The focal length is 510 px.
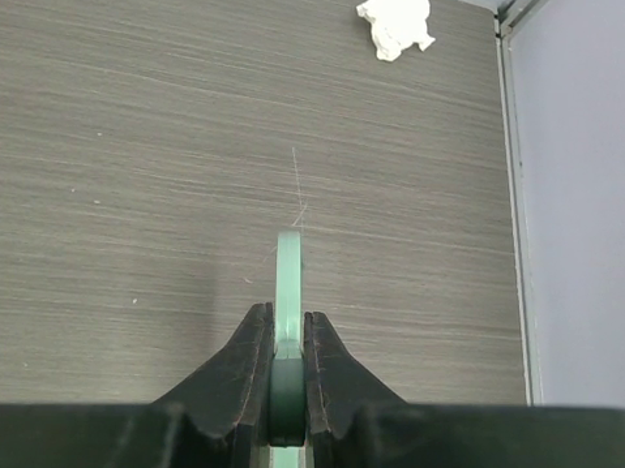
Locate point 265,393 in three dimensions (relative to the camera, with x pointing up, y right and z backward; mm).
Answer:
(-30, -9, -96)

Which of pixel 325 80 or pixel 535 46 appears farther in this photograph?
pixel 535 46

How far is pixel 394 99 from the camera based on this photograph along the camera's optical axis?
556mm

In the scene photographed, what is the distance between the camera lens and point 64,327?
38.5cm

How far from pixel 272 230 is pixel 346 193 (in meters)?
0.09

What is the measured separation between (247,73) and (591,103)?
353 mm

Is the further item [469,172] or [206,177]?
[469,172]

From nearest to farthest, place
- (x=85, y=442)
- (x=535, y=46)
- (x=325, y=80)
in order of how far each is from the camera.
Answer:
(x=85, y=442), (x=325, y=80), (x=535, y=46)

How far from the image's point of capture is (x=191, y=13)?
514 millimetres

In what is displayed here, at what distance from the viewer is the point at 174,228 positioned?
1.436 ft

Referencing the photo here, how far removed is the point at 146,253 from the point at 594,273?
416mm

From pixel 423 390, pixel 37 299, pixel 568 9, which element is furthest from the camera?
pixel 568 9

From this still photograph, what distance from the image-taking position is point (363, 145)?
20.68 inches

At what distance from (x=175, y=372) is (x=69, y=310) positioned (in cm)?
9.5

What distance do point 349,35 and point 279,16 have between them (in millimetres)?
78

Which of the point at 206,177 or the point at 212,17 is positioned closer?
the point at 206,177

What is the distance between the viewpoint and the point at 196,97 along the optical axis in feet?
1.59

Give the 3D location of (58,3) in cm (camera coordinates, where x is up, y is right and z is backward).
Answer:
(21.5, -23.7, -47.4)

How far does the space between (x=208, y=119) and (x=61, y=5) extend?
0.561 ft

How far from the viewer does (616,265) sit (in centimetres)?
47.3

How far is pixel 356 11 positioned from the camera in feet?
1.91

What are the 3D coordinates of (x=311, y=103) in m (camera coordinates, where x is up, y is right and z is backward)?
(0.131, -0.002, -0.523)

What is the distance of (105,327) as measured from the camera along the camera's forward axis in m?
0.39
